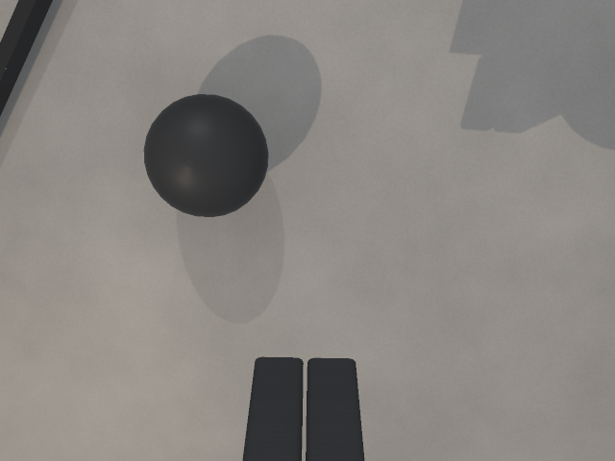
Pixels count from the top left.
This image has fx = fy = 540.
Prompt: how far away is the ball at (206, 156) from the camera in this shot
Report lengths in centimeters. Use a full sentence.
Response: The ball at (206, 156) appears at a camera distance of 15.8 centimetres.

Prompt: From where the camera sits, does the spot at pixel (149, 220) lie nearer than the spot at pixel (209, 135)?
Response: no

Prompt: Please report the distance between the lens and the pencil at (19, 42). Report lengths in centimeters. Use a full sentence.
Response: The distance between the lens and the pencil at (19, 42) is 18.4 centimetres.

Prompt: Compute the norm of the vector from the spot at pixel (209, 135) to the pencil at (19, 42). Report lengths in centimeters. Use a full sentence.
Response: The straight-line distance between the spot at pixel (209, 135) and the pencil at (19, 42) is 8.3 centimetres.

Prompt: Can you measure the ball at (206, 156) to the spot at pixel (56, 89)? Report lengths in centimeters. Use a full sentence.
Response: The ball at (206, 156) and the spot at pixel (56, 89) are 7.8 centimetres apart.

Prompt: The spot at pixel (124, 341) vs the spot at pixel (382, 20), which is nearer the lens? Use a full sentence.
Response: Looking at the spot at pixel (124, 341) and the spot at pixel (382, 20), what sits nearer the lens is the spot at pixel (382, 20).

